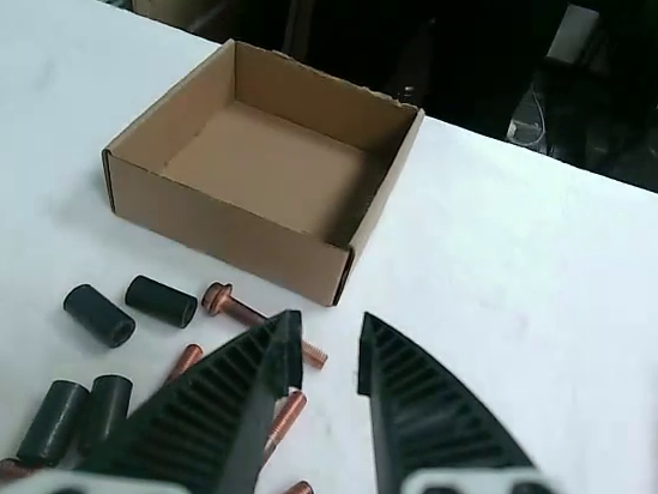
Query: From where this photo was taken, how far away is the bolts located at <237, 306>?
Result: It's roughly 29.6 cm from the lens.
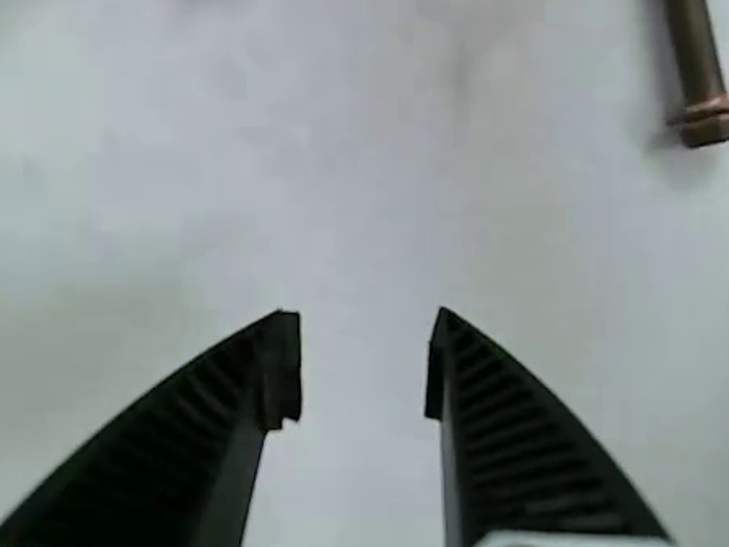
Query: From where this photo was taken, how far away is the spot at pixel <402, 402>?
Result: It's roughly 21.2 cm from the lens.
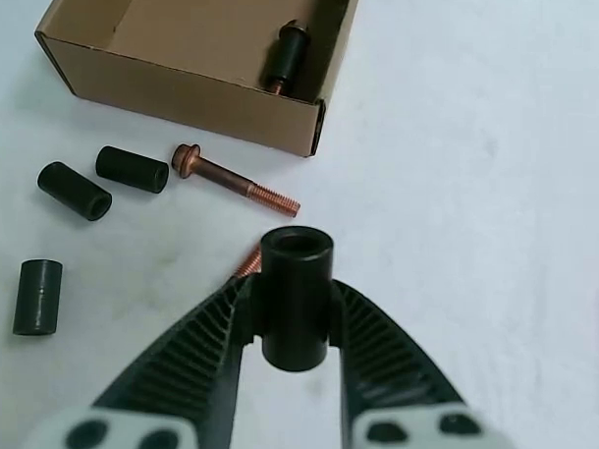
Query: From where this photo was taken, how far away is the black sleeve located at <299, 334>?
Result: It's roughly 12.8 cm from the lens.
